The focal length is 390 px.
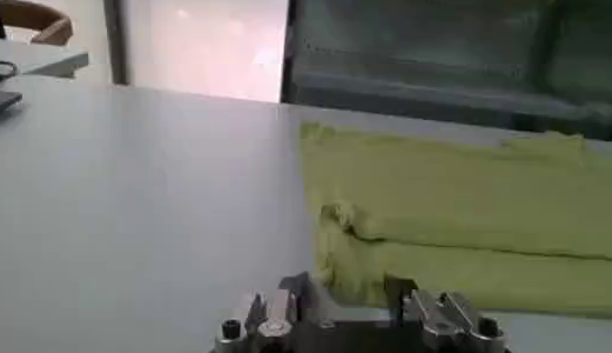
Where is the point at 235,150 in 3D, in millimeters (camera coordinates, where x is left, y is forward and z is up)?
(70, 394, 26)

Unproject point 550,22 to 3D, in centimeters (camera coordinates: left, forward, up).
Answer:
(-86.5, 134.0, 54.2)

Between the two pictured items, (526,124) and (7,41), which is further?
(526,124)

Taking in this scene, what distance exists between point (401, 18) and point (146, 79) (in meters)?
1.06

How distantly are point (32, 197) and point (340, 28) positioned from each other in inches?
49.40

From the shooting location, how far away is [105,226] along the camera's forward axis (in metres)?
0.26

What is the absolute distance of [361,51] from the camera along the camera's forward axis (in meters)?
1.41

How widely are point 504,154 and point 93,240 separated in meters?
0.44

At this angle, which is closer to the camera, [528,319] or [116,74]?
[528,319]

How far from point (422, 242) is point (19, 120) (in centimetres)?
40.5

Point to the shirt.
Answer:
(499, 222)

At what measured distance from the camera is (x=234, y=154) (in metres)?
0.39

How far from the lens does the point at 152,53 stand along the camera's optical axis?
5.351 ft

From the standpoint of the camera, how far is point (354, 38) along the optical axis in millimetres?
1389

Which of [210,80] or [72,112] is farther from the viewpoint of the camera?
[210,80]

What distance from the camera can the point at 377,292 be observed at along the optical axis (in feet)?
0.73

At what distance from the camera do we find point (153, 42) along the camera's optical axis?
5.292 feet

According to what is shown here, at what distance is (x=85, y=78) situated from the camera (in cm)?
168.9
